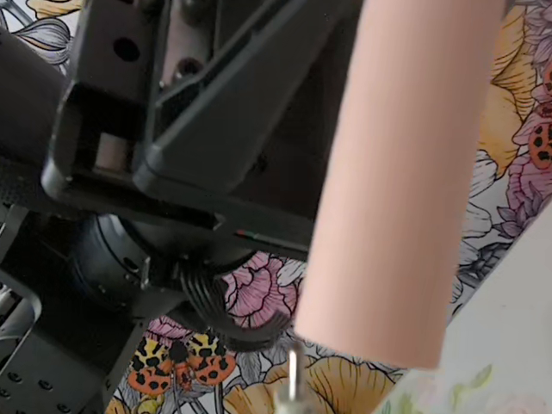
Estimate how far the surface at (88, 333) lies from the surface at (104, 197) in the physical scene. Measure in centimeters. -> ~11.0 cm
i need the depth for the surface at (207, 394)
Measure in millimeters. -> ~743 mm
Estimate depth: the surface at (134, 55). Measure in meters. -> ~0.150 m
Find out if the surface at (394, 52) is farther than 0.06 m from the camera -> yep
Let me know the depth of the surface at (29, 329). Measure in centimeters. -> ~23.0 cm
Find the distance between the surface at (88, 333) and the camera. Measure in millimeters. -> ~238 mm
